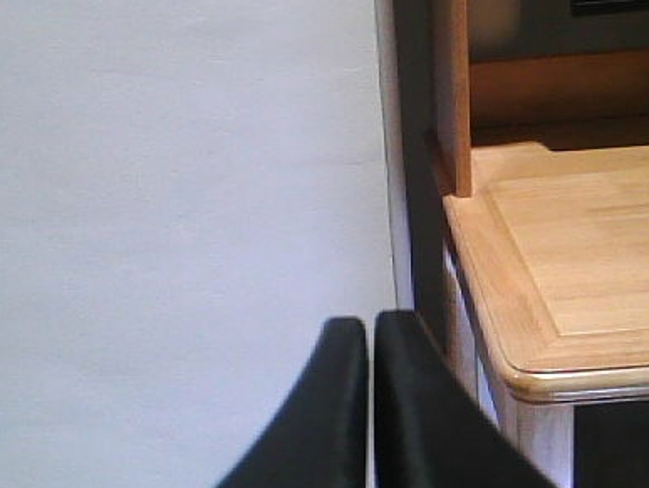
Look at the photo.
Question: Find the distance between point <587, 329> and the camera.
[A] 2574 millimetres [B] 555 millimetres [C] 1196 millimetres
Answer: [B]

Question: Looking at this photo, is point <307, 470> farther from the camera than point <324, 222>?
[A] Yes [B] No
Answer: [B]

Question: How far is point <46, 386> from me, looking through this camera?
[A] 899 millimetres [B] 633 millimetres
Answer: [A]

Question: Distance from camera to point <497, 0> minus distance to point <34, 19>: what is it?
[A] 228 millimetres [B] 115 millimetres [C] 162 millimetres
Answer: [A]

